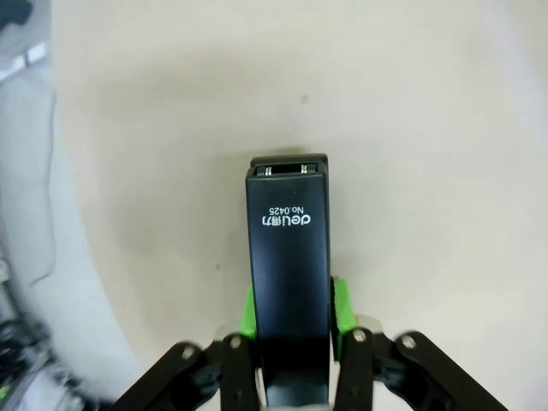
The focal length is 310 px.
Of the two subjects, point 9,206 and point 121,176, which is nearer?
point 121,176

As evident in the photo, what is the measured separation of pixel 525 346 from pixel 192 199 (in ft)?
1.063

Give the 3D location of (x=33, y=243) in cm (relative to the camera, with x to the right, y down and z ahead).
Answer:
(-105.3, 14.6, 107.2)

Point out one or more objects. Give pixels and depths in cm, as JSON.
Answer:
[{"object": "black stapler", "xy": [288, 258], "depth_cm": 10.7}]

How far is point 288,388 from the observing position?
0.372ft

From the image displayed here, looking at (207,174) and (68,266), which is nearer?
(207,174)

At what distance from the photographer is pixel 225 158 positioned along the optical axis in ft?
0.491

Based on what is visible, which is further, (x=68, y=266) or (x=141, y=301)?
(x=68, y=266)

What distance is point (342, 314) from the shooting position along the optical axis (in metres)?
0.112

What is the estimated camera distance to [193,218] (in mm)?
159

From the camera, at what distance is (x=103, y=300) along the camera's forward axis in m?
1.153

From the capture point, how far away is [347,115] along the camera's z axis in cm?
14.4

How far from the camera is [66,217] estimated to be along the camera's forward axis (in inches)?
40.87

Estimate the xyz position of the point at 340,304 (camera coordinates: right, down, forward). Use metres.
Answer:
(0.027, 0.038, 0.119)

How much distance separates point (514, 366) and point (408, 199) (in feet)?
0.802

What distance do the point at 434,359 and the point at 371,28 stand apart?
0.145 m

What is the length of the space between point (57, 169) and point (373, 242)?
1.209m

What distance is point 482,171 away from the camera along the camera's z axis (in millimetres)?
155
